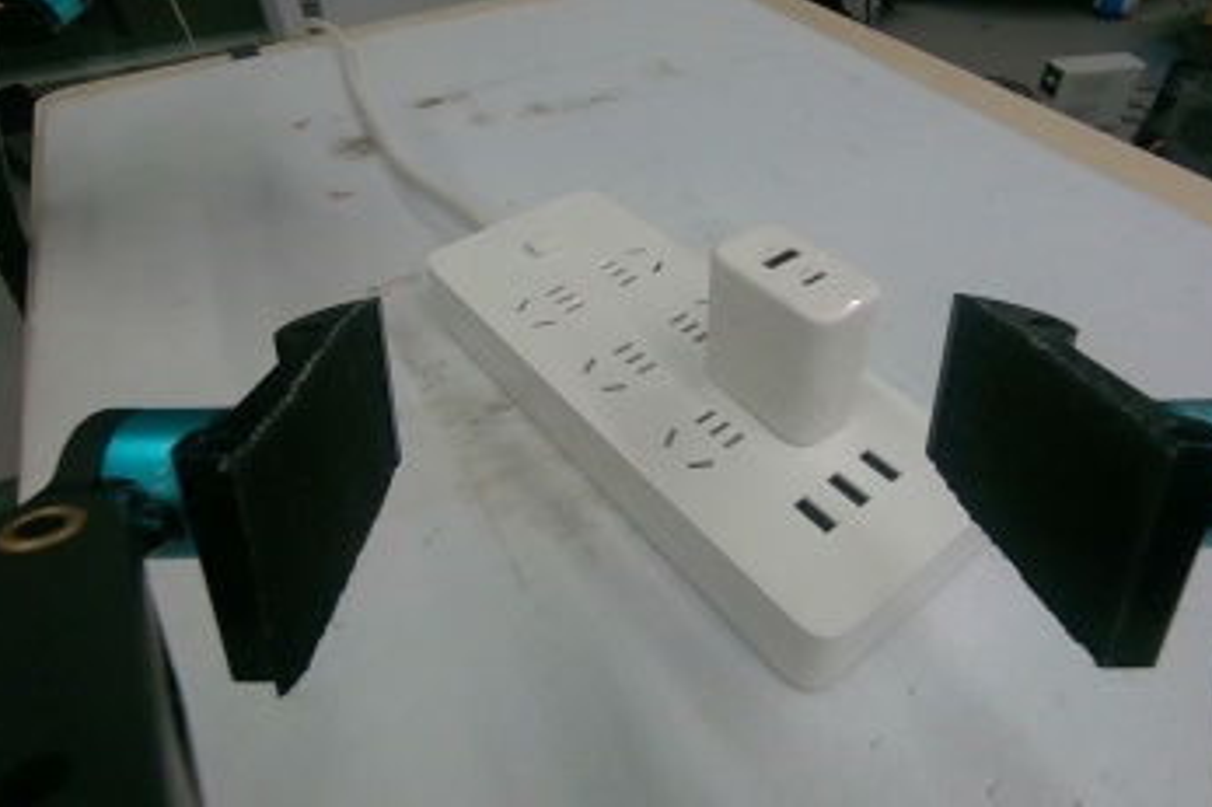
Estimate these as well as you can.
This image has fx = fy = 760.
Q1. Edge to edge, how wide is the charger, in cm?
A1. 4.7cm

